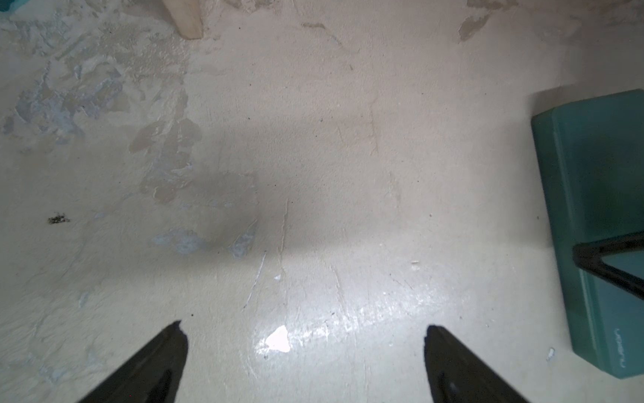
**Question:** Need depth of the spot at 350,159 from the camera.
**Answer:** approximately 19.0 centimetres

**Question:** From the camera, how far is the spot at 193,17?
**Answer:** approximately 15.2 centimetres

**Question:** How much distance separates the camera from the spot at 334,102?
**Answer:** approximately 18.9 centimetres

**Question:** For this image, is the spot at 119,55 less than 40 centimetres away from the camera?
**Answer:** yes

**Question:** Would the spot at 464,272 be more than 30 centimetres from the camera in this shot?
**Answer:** no

